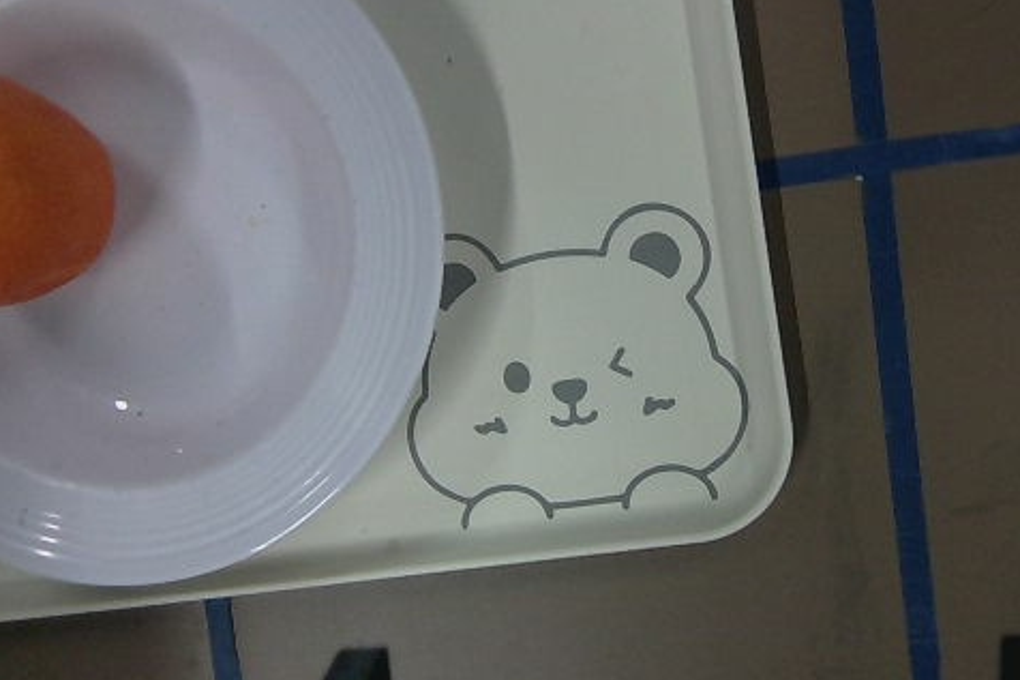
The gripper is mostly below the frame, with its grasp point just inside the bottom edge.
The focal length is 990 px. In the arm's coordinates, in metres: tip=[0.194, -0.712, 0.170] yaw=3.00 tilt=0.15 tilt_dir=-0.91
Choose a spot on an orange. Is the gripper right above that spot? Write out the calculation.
Orange: pixel (18, 174)
Where the gripper would land: (711, 484)
Gap right in the picture ≈ -0.197 m
Gap up in the picture ≈ 0.099 m
Picture right, in the arm's axes = (cos(yaw), sin(yaw)) = (cos(3.00), sin(3.00)) = (-0.990, 0.141)
Picture up, in the arm's axes = (-sin(yaw), cos(yaw)) = (-0.141, -0.990)
Move = gap right * picture right + gap up * picture up = -0.197 * (-0.990, 0.141) + 0.099 * (-0.141, -0.990) = (0.181, -0.126) m
Target = tip + move = (0.194, -0.712) + (0.181, -0.126) = (0.375, -0.838) m
Length of the move = sqrt(0.181^2 + (-0.126)^2) = 0.221 m
Lined up (within 0.02 m)? 0.221 >= 0.02, so no
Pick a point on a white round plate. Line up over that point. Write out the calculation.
White round plate: pixel (136, 425)
Where the gripper would land: (711, 484)
Gap right in the picture ≈ -0.200 m
Gap up in the picture ≈ 0.020 m
Picture right, in the arm's axes = (cos(yaw), sin(yaw)) = (cos(3.00), sin(3.00)) = (-0.990, 0.141)
Picture up, in the arm's axes = (-sin(yaw), cos(yaw)) = (-0.141, -0.990)
Move = gap right * picture right + gap up * picture up = -0.200 * (-0.990, 0.141) + 0.020 * (-0.141, -0.990) = (0.195, -0.048) m
Target = tip + move = (0.194, -0.712) + (0.195, -0.048) = (0.389, -0.760) m
Length of the move = sqrt(0.195^2 + (-0.048)^2) = 0.201 m
Lined up already (within 0.02 m)? 0.201 >= 0.02, so no
